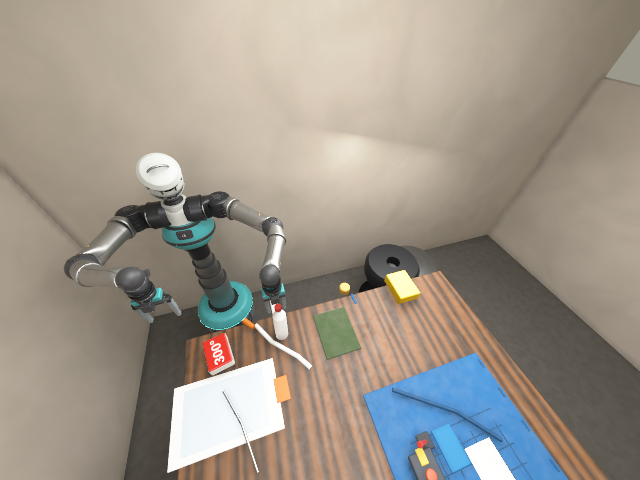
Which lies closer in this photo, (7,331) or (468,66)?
(7,331)

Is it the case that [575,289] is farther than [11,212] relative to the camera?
Yes

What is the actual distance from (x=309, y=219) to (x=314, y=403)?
1.125 meters

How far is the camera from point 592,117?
174.6cm

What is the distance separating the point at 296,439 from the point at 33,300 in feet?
4.061

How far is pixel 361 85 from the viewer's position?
1236 millimetres

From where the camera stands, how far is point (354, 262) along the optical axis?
232.7cm

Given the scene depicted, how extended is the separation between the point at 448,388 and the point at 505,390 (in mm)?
245

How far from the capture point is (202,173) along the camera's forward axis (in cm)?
130.0

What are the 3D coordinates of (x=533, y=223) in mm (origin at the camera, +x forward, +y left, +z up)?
(2264, -1971, 152)

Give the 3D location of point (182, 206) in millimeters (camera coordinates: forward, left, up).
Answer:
(1051, 589, 144)

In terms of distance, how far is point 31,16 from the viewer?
78.4cm

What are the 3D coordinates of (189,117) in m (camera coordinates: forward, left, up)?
(1.106, 0.589, 0.553)

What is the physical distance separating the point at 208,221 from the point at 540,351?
2495 mm

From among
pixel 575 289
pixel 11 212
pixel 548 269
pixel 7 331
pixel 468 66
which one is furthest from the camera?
pixel 548 269

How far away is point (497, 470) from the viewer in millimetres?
833

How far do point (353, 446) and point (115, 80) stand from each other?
1.638 metres

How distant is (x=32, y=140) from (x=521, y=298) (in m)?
3.321

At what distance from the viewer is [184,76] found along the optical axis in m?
1.002

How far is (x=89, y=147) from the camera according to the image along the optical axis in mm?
1071

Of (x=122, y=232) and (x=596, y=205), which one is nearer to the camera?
(x=122, y=232)

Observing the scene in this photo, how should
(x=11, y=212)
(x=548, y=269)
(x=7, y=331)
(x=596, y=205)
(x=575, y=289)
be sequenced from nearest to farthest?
(x=7, y=331), (x=11, y=212), (x=596, y=205), (x=575, y=289), (x=548, y=269)

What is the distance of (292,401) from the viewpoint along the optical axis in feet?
3.195
